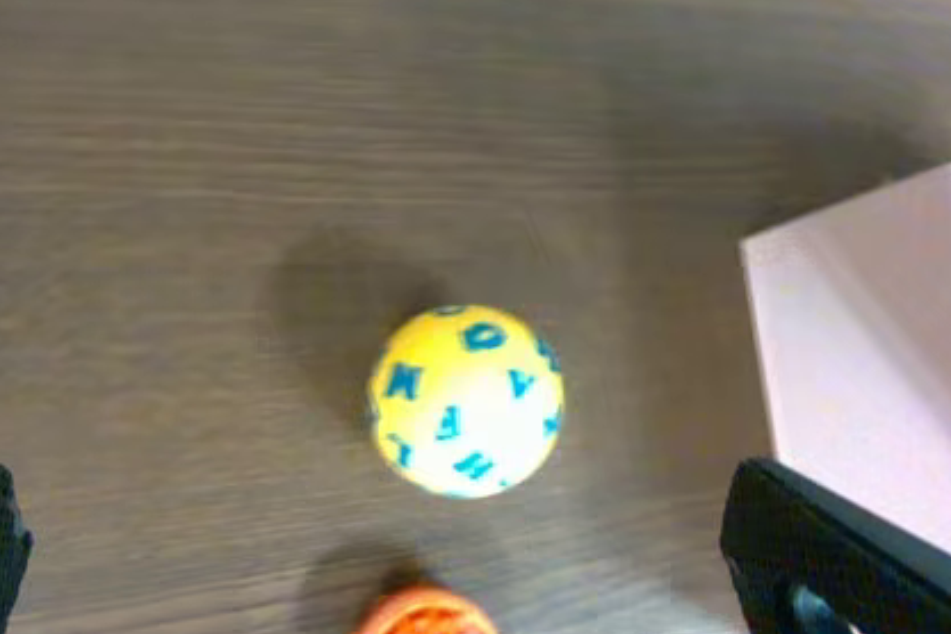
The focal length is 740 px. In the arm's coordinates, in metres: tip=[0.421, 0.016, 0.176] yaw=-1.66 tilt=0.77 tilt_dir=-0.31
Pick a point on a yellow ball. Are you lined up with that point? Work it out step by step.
Yellow ball: at (468, 402)
Where the gripper would land if lowered straight down: (268, 475)
Error right in the image: about 0.056 m
Error up in the image: about 0.024 m
Image right, in the arm's axes = (cos(yaw), sin(yaw)) = (cos(-1.66), sin(-1.66)) = (-0.089, -0.996)
Image up, in the arm's axes = (-sin(yaw), cos(yaw)) = (0.996, -0.089)
Move = error right * image right + error up * image up = 0.056 * (-0.089, -0.996) + 0.024 * (0.996, -0.089) = (0.019, -0.058) m
Goal = tip + move = (0.421, 0.016) + (0.019, -0.058) = (0.440, -0.042) m
Length of the move = sqrt(0.019^2 + (-0.058)^2) = 0.061 m
Lined up (within 0.02 m)? 0.061 >= 0.02, so no
